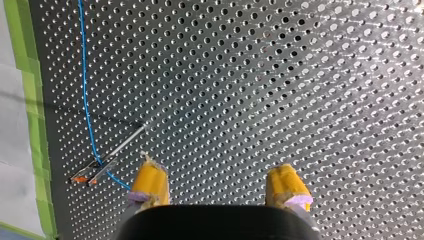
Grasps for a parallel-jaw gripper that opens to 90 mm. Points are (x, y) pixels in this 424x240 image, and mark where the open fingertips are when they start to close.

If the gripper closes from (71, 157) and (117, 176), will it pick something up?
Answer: Yes

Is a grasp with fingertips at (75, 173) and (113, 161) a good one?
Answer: Yes

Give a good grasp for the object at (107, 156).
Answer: [[75, 165], [113, 172]]

